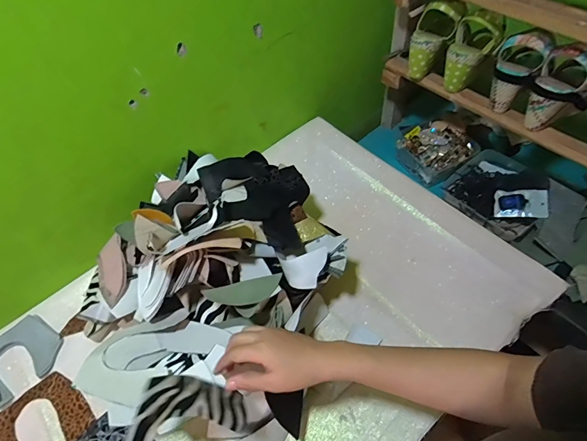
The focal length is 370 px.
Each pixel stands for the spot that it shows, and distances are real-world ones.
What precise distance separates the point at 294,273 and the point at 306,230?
0.094m

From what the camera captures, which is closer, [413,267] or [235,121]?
[413,267]

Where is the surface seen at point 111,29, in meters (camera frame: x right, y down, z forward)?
(-0.244, -0.256, 0.501)

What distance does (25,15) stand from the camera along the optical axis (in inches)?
17.17

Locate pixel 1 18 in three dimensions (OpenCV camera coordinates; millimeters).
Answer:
(-332, -229, 425)

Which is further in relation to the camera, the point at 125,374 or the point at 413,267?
the point at 413,267

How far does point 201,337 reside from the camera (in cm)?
53.8

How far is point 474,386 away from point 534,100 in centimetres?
50.7

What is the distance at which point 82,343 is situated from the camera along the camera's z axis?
652 mm

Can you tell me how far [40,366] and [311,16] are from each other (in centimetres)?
83.1

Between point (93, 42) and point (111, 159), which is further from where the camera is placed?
point (111, 159)

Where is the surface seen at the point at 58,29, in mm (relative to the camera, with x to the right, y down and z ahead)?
(-292, -236, 464)

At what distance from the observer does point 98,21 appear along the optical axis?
48.7cm

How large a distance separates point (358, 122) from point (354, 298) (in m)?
0.532

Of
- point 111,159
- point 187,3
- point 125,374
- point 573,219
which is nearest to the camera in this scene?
point 125,374

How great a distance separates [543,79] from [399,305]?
1.452 ft

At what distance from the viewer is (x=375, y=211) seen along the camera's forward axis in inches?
28.90

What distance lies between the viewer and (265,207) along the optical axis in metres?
0.564

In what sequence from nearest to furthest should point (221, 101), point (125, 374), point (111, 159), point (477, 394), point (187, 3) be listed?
point (477, 394)
point (125, 374)
point (187, 3)
point (111, 159)
point (221, 101)

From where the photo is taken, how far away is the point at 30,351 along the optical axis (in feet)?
2.085

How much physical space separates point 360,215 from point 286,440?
1.332 ft

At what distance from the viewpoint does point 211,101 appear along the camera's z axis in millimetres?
685

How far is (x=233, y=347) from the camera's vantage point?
428 millimetres
